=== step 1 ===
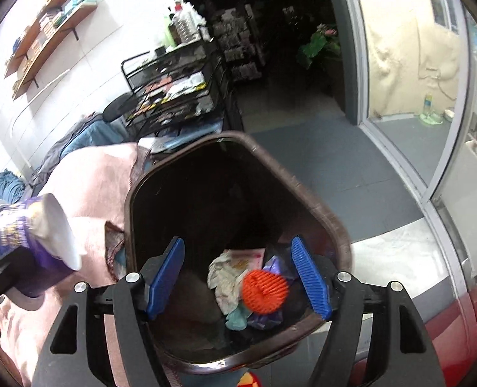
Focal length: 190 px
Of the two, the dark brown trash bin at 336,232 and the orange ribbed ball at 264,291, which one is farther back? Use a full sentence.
As for the dark brown trash bin at 336,232 and the orange ribbed ball at 264,291, the farther away is the orange ribbed ball.

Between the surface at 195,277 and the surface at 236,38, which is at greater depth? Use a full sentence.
Looking at the surface at 195,277 and the surface at 236,38, the one further back is the surface at 236,38.

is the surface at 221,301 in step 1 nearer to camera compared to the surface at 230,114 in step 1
yes

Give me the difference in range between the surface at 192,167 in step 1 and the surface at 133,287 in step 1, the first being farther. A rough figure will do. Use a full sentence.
Relative to the camera, the surface at 192,167 in step 1 is deeper than the surface at 133,287 in step 1 by 26 centimetres.

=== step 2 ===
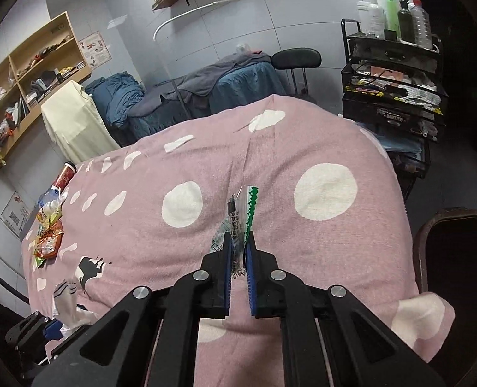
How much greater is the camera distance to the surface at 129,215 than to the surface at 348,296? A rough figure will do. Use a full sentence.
Depth-wise, the surface at 129,215 exceeds the surface at 348,296 by 23 centimetres.

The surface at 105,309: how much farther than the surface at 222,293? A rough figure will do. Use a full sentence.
The surface at 105,309 is farther from the camera than the surface at 222,293 by 9 centimetres.

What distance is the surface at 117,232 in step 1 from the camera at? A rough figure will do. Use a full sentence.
The estimated depth of the surface at 117,232 in step 1 from the camera is 20 centimetres.

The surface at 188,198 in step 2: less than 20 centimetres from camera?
no

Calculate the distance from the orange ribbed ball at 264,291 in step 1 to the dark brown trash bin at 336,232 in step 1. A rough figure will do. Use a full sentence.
distance from the orange ribbed ball at 264,291 in step 1 to the dark brown trash bin at 336,232 in step 1 is roughly 23 centimetres

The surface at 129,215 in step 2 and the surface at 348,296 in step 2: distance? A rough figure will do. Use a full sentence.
The estimated distance from the surface at 348,296 in step 2 to the surface at 129,215 in step 2 is 33 centimetres.

